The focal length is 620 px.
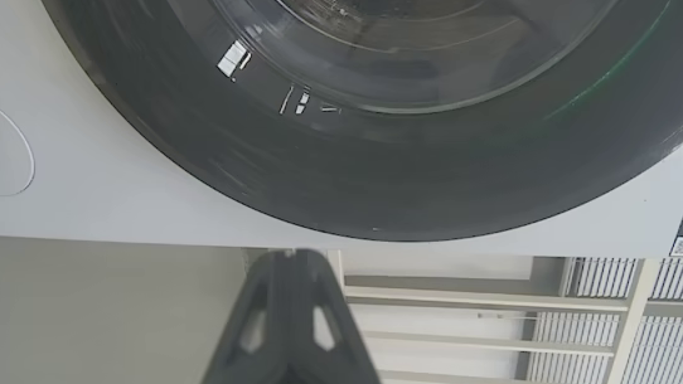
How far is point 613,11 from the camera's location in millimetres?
386

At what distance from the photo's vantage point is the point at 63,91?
0.461 meters

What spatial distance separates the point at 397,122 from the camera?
1.407ft

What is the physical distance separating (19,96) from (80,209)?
0.381 ft

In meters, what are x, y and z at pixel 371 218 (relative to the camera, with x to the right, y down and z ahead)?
(0.021, 0.020, 0.452)

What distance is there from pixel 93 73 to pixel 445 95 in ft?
0.787

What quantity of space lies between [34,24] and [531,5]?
0.348m

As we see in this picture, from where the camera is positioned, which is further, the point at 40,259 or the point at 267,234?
the point at 40,259

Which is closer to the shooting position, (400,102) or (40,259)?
(400,102)

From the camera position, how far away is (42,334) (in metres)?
0.745

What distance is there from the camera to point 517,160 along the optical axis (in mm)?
424

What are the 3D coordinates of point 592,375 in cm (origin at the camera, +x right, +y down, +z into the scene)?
(61.7, 45.3, 157.1)

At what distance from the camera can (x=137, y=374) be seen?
3.349ft

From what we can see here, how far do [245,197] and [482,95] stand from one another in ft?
0.593

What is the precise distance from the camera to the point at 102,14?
37.1 cm

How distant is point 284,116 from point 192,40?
0.080 meters

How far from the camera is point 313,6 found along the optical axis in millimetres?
433

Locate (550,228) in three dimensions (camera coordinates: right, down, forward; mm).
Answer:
(164, 29, 499)

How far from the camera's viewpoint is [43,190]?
0.526 m

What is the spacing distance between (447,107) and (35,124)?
325 mm
